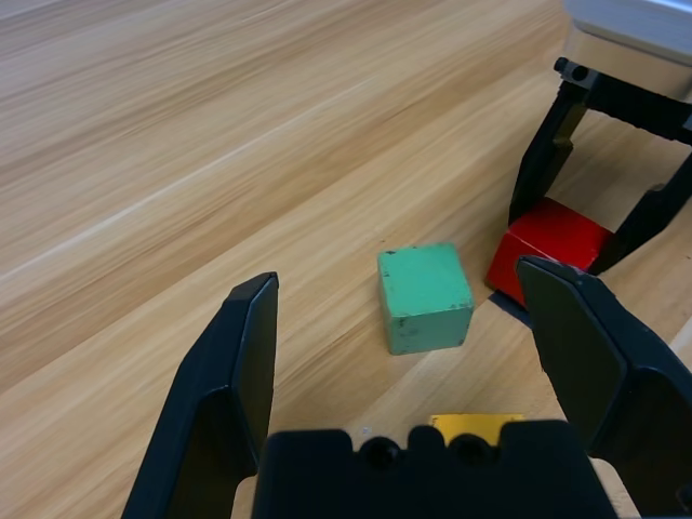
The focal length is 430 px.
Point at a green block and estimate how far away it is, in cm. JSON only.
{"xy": [424, 297], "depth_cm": 20.2}
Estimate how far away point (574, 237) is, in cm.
21.1
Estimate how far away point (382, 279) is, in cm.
21.2
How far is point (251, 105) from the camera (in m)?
0.38
